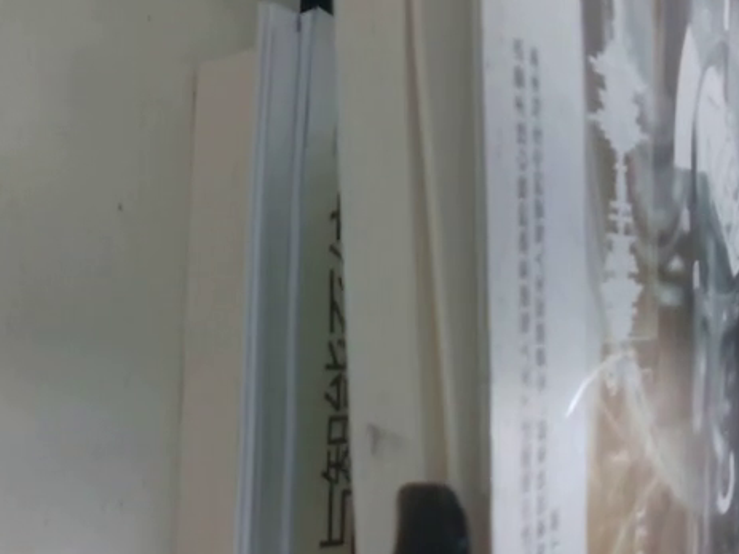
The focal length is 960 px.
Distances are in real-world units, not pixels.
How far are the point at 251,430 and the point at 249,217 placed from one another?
0.052 metres

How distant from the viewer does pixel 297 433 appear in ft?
0.790

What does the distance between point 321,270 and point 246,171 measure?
3.2cm

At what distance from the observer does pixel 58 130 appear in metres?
0.234

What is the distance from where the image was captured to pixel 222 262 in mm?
254

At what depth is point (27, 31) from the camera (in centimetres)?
22.9

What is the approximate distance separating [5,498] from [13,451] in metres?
0.011

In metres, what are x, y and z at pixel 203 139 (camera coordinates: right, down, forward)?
(-0.046, -0.038, 0.267)

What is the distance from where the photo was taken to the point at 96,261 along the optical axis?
0.790 feet

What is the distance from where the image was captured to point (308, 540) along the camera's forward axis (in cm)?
24.3

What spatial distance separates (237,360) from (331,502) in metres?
0.045

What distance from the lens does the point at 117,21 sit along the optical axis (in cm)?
25.1

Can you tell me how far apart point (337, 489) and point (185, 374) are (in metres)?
0.052

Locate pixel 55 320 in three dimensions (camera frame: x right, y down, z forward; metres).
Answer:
(-0.076, 0.010, 0.230)

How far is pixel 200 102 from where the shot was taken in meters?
0.270

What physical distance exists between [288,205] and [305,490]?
73 mm

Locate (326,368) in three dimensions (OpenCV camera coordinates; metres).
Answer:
(-0.011, 0.024, 0.250)

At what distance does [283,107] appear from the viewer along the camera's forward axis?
0.243 meters
